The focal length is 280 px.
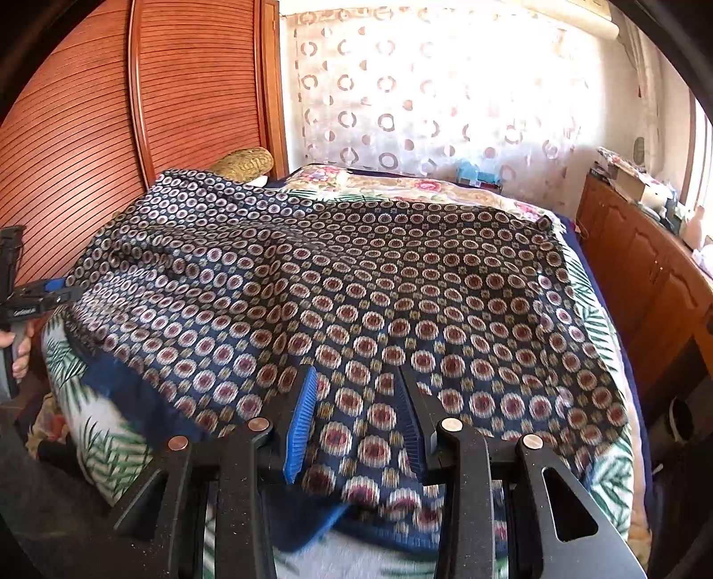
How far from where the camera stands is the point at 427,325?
20.2 centimetres

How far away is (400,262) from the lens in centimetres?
26.3

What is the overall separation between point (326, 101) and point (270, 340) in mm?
2239

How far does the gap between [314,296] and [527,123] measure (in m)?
2.05

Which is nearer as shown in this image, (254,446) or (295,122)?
(254,446)

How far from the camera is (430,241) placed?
0.28m

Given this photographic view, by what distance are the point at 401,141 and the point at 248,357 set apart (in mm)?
2067

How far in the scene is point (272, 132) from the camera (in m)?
1.20

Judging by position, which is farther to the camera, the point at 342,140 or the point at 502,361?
the point at 342,140

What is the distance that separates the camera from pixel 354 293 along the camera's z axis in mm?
223

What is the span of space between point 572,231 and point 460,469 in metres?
1.47

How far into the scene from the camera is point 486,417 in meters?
0.15

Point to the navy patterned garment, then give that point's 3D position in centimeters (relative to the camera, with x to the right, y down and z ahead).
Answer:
[357, 284], at (0.1, -1.6, 23.1)

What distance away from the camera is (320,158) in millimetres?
2095

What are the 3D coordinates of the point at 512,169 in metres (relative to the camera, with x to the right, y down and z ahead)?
(1.119, -0.963, 1.586)

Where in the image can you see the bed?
[610, 481]

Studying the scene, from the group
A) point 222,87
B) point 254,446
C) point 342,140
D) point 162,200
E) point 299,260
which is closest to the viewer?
point 254,446

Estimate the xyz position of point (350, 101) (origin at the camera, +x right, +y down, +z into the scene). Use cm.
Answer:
(-4.6, -153.4, 168.9)

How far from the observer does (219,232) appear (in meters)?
0.30
